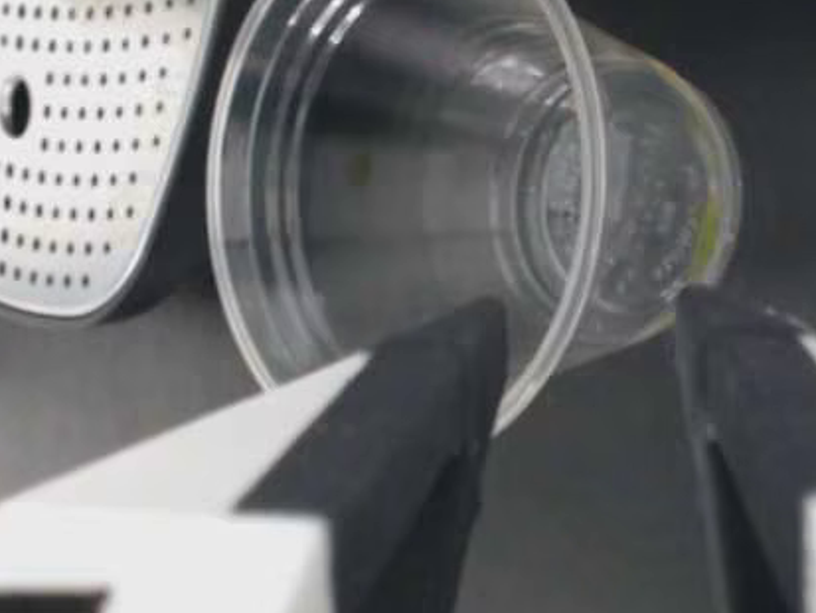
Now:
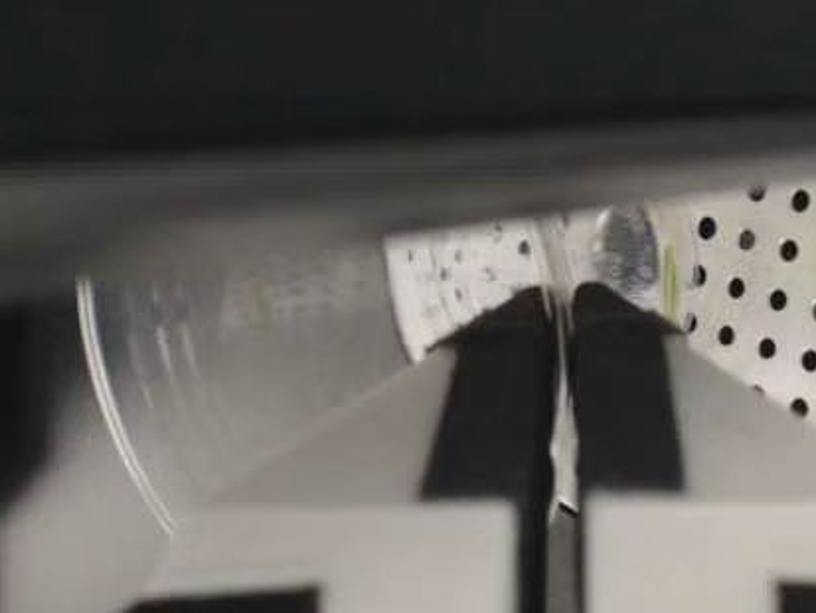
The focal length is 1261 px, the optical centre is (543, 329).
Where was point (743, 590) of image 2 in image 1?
moved
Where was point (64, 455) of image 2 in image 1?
out of view
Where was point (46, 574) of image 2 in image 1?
out of view
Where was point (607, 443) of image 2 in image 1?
on the gripper
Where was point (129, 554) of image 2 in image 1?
out of view
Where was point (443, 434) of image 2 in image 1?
on the gripper
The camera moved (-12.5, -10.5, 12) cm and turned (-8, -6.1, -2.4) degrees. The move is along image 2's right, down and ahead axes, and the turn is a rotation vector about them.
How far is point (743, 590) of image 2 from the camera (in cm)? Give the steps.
In image 1: it moved, so can't triangulate
Depth by eye: about 6.4 cm
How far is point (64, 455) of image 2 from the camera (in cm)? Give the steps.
In image 1: out of view, so can't triangulate
Depth by eye: about 52.2 cm
